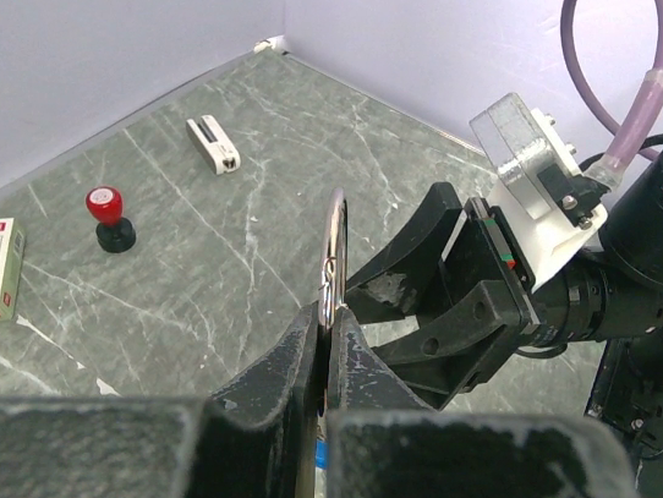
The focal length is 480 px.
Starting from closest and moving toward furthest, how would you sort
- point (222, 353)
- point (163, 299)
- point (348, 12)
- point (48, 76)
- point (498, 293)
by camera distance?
point (498, 293) < point (222, 353) < point (163, 299) < point (48, 76) < point (348, 12)

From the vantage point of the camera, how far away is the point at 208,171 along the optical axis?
2.192 ft

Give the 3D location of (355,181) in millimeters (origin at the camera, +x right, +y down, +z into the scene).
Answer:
(35, -96, 691)

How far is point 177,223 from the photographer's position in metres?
0.605

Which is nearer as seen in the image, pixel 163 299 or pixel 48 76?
pixel 163 299

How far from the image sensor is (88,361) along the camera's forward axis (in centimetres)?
48.2

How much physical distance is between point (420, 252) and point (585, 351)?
40.5 cm

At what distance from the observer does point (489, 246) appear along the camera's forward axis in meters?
0.224

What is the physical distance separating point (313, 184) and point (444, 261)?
424mm

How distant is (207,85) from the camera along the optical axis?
794mm

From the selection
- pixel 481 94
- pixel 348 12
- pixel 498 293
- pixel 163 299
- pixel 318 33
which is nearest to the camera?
pixel 498 293

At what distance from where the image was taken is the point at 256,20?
85.7 cm

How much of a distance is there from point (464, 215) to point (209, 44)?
0.683 meters

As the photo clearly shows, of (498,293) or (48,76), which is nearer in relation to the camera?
(498,293)

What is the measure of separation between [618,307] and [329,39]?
762 mm

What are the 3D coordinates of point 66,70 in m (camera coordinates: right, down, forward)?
(-0.337, -0.227, 0.623)

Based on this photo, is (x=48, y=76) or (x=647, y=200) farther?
(x=48, y=76)

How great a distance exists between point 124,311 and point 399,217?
36.2cm

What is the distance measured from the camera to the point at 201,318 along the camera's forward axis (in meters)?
0.525

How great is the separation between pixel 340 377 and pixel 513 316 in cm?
13.4

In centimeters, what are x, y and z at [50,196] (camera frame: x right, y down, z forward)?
(-35.0, -6.5, 60.9)

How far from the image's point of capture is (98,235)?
55.4cm

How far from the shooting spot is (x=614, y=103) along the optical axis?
0.659m
